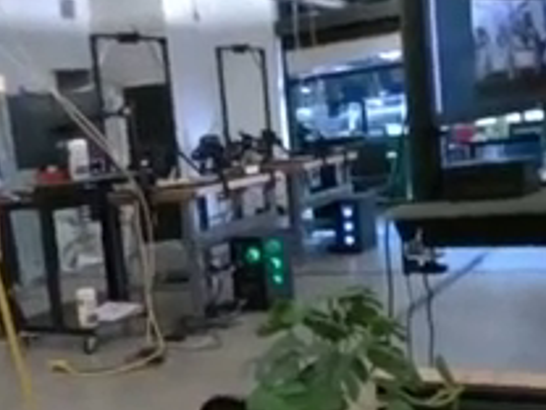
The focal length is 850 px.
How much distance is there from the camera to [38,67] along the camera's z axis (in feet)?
18.55

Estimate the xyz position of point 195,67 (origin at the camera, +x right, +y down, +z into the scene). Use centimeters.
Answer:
(-52.7, -89.2, 567.7)

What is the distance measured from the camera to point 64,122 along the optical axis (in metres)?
5.05

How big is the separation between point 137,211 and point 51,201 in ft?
1.65

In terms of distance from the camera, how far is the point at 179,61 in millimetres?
5673

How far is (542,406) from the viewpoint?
0.79 m

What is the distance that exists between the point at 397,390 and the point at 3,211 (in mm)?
4546

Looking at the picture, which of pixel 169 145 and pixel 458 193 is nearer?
pixel 458 193

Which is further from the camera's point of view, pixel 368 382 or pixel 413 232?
pixel 413 232

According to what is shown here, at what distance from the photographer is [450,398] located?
762 millimetres

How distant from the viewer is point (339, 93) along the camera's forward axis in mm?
5538

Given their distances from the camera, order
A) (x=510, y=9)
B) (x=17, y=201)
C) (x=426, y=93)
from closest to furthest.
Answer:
(x=426, y=93) < (x=510, y=9) < (x=17, y=201)

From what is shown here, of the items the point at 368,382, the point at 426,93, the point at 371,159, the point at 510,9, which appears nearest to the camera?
the point at 368,382

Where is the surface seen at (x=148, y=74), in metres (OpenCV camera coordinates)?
(-0.805, -0.818, 5.446)

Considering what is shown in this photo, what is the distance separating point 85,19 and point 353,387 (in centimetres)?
532.0

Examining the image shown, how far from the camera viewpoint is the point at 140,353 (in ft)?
14.62

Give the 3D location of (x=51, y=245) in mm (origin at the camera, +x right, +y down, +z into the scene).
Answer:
(-1307, 234, 4882)

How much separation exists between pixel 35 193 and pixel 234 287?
1305 mm

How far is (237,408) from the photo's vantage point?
780 millimetres

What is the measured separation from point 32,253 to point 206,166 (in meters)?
1.20

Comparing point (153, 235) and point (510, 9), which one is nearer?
point (510, 9)

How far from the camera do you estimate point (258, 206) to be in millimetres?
5319

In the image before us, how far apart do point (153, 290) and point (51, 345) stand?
69.5 cm
